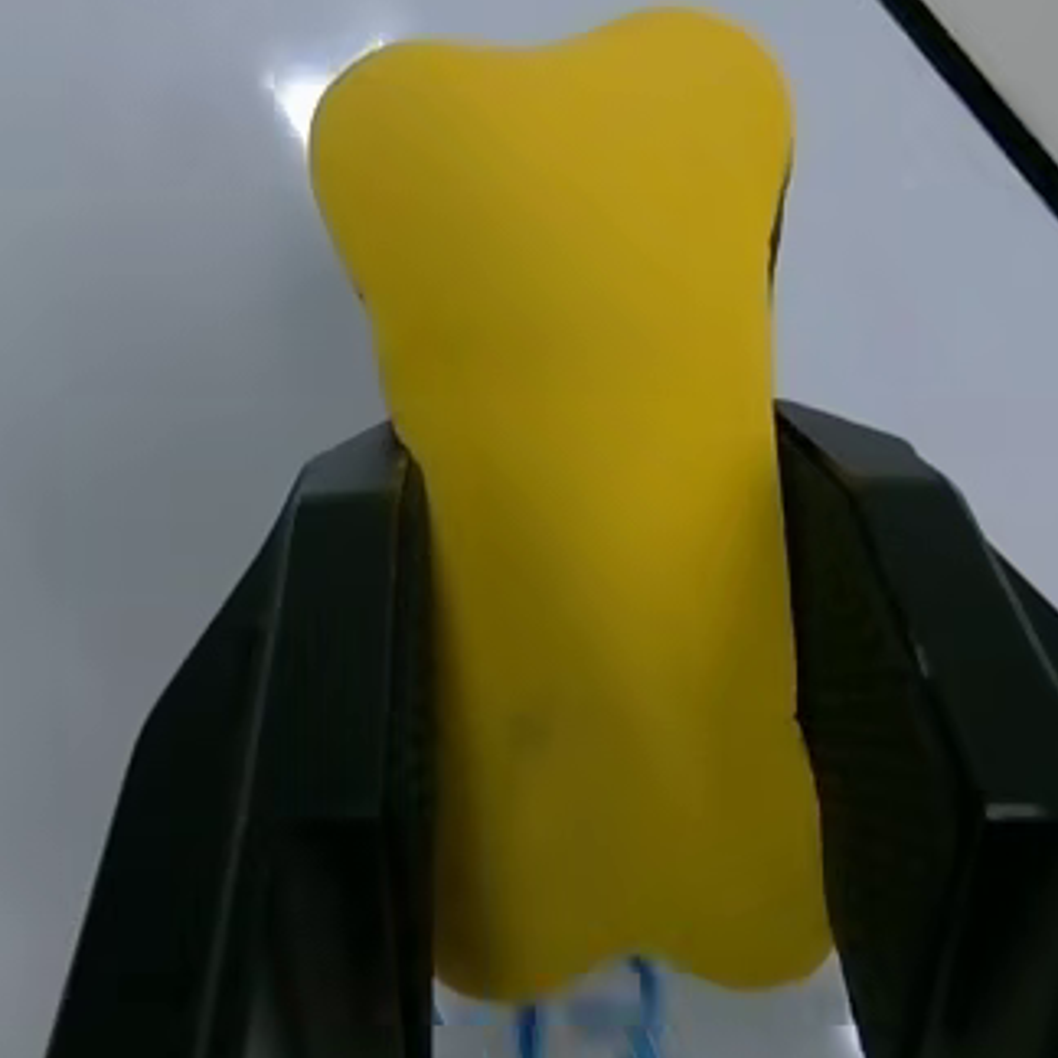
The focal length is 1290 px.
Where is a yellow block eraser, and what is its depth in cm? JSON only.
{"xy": [586, 540], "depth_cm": 8.5}
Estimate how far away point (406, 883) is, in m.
0.065
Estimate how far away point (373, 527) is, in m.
0.078
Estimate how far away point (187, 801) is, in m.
0.064
